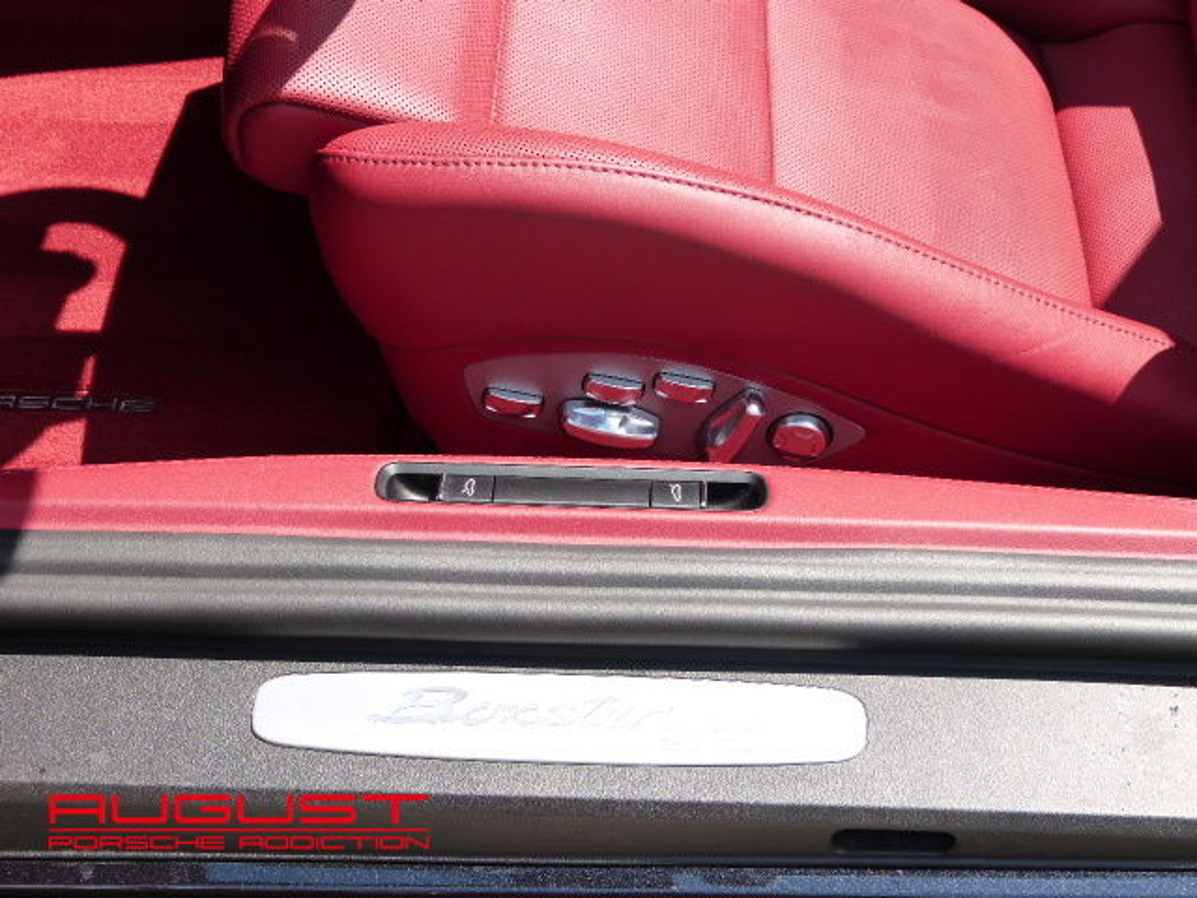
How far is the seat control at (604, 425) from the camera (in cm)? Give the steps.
Endpoints: (561, 419), (658, 432)
Physical span ≈ 5.9 cm
Span in pixels = √((658 - 561)² + (432 - 419)²) = 98 px
Focal length ≈ 1970 px
Depth = focal length × physical span / span in pixels = 1970 × 5.9 / 98 = 118.6 cm
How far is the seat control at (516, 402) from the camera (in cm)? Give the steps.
Endpoints: (481, 398), (542, 407)
Physical span ≈ 3.7 cm
Span in pixels = √((542 - 481)² + (407 - 398)²) = 62 px
Depth = focal length × physical span / span in pixels = 1970 × 3.7 / 62 = 117.6 cm
